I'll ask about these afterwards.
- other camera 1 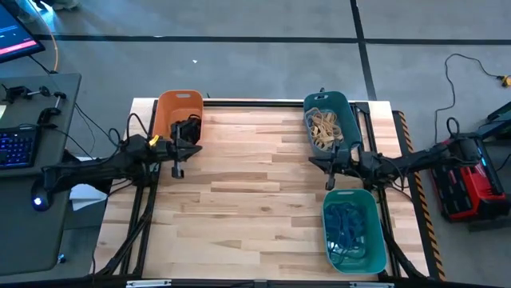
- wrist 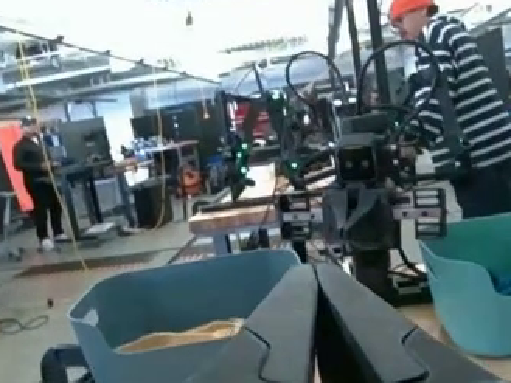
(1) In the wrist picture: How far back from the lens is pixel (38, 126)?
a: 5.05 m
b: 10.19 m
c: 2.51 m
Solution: a
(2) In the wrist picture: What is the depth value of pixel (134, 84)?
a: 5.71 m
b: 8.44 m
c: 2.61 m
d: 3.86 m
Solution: a
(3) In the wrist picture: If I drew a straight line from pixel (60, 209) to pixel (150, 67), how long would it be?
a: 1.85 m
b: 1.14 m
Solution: a
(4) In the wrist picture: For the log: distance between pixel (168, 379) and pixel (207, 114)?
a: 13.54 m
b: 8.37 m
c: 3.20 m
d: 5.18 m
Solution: d
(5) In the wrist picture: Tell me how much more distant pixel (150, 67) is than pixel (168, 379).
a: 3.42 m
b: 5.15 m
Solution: b
